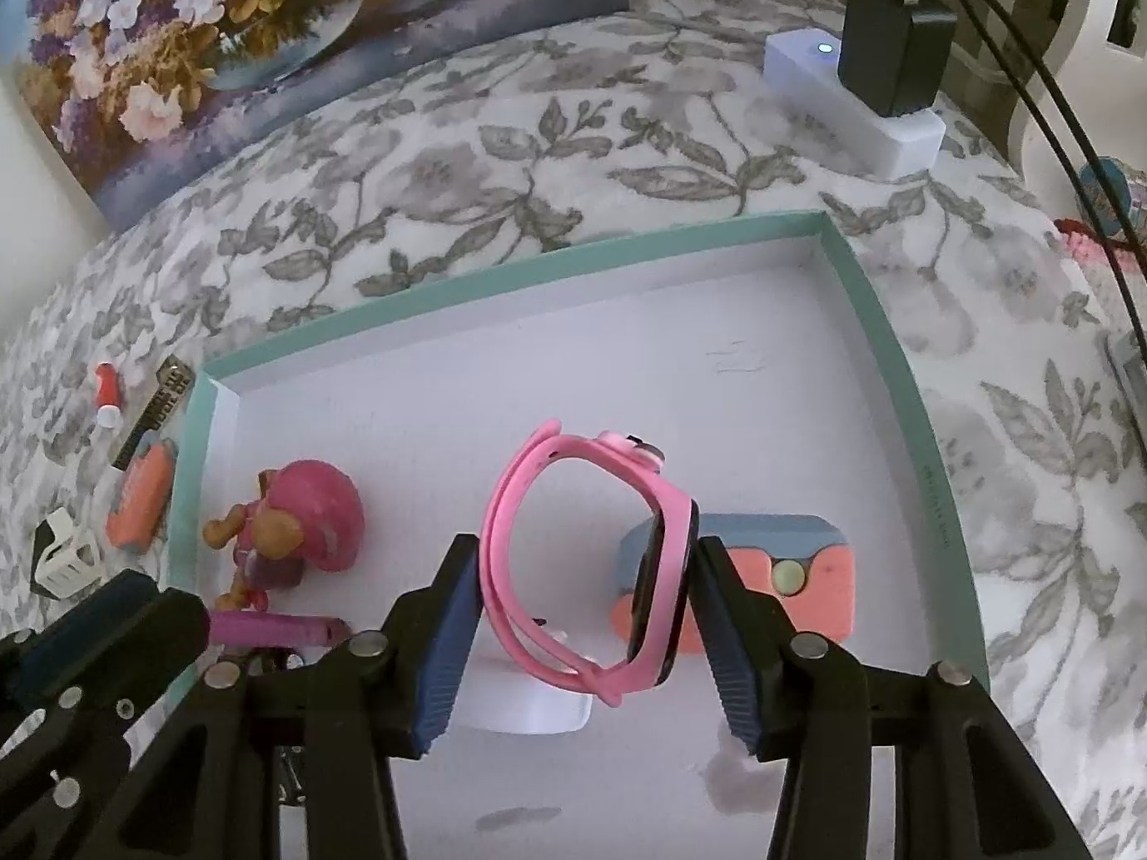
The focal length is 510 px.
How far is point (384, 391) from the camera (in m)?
0.207
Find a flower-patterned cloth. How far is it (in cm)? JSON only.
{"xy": [623, 123], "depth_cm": 25.3}
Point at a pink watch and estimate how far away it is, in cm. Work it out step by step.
Pixel: (661, 586)
Edges: (480, 541), (685, 584)
Apparent span = √((685 - 480)² + (584 - 541)²) = 209 px
Physical span ≈ 4.7 cm
Depth = focal length · physical span / apparent span = 510 · 4.7 / 209 = 11.5 cm
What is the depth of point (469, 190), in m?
0.252
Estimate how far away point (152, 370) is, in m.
0.261
